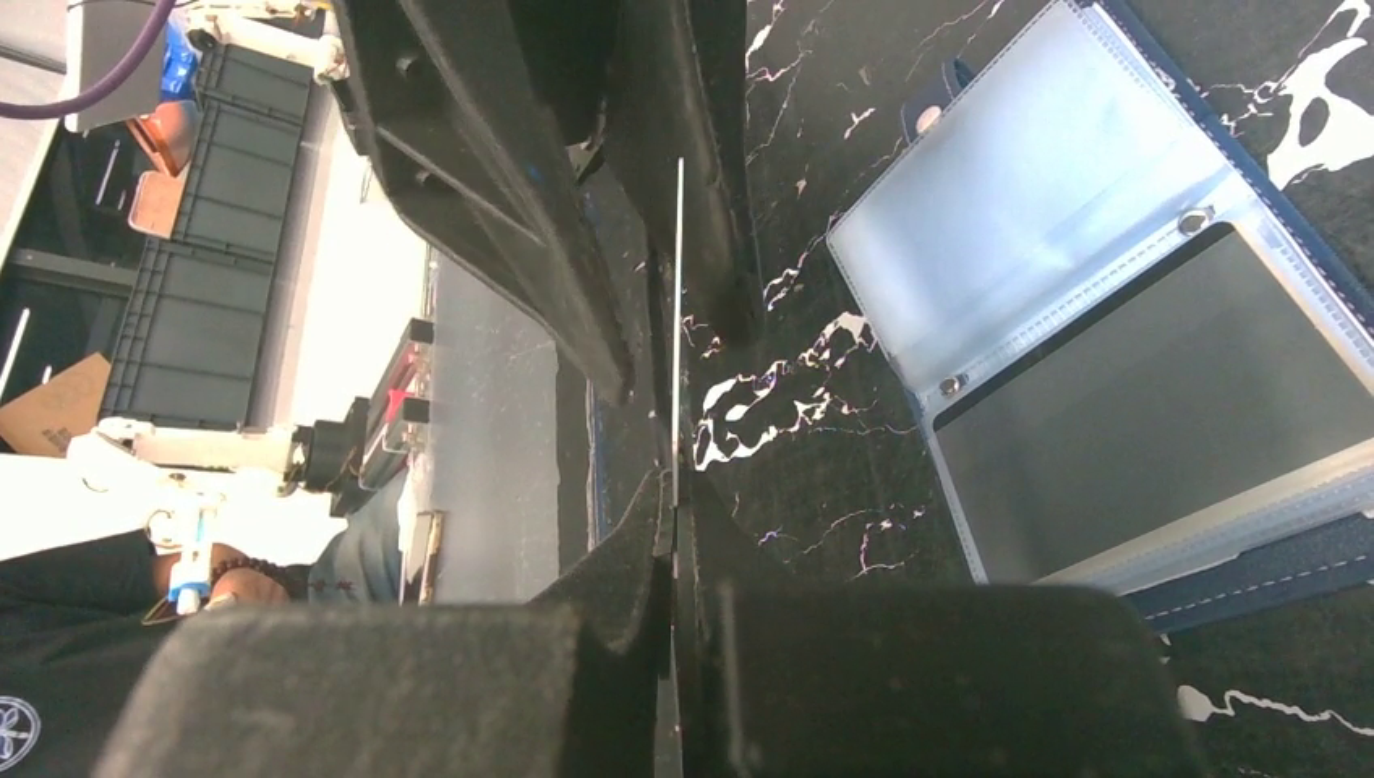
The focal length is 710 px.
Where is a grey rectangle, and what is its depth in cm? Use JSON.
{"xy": [1199, 396], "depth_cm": 14.5}
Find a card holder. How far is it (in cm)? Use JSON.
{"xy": [1066, 182], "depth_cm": 17.8}
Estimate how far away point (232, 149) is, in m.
2.427
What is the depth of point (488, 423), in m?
0.616
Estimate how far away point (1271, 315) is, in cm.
13.8
